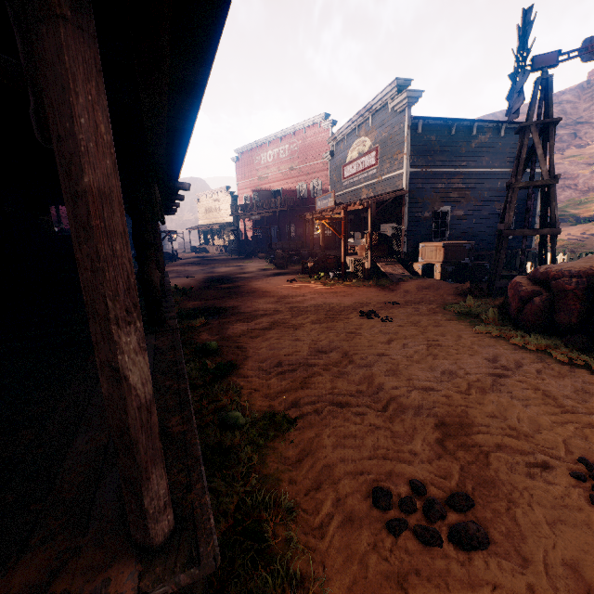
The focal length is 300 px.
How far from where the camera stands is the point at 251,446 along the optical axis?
352 cm

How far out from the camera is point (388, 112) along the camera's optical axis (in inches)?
572

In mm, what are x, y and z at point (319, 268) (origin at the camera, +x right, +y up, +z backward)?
(1352, 1683, -17656)

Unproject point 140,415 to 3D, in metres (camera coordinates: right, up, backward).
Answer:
(-0.71, -0.54, -1.35)

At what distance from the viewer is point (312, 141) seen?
1136 inches

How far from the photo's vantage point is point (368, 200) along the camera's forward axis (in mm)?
13461

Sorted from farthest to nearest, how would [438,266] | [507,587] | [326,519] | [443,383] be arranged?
[438,266]
[443,383]
[326,519]
[507,587]

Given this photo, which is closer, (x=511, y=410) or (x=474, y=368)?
(x=511, y=410)

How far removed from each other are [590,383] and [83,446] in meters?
6.62

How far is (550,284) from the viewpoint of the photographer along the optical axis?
6.34m

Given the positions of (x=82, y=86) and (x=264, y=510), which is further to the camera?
(x=264, y=510)

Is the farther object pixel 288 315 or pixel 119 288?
pixel 288 315

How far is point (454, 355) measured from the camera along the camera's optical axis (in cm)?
581

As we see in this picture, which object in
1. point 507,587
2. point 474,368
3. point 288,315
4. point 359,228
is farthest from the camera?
point 359,228

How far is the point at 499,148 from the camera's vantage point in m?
14.6

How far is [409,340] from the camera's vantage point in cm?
671

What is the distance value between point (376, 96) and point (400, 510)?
680 inches

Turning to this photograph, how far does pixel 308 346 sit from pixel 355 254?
11.7 meters

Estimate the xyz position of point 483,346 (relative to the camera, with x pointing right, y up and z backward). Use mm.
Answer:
(3889, -1038, -6207)

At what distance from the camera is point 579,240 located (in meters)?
26.4

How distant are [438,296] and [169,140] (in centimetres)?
979

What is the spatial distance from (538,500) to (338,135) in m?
21.5

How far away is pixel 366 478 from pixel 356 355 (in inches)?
123
